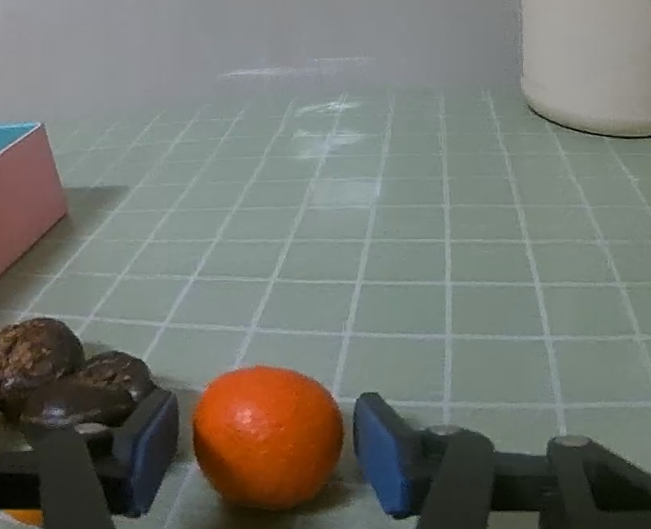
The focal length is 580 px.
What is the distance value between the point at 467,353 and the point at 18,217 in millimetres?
231

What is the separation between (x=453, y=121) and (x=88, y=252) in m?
0.248

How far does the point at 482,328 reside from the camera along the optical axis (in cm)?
20.5

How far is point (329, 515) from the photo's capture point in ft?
0.477

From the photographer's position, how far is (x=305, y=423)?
135 mm

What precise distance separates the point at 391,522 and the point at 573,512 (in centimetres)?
8.4

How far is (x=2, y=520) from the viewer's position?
5.64 inches

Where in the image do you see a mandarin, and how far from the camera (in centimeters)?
[267, 438], 13.2 centimeters

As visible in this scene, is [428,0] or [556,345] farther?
[428,0]

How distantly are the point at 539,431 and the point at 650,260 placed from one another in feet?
0.373

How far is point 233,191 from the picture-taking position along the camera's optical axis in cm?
32.3

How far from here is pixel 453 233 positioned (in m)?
0.262

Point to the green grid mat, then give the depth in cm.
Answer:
[518, 283], 22.5 cm

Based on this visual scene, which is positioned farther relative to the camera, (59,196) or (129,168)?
(129,168)

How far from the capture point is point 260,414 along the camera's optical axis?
0.440 ft

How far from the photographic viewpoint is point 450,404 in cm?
17.6

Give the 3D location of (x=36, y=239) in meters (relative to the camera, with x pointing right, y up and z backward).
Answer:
(-0.157, 0.014, -0.293)

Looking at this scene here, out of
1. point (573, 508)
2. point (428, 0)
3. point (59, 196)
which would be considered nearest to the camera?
point (573, 508)

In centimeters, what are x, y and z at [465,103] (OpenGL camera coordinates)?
(10.5, 11.8, -41.3)
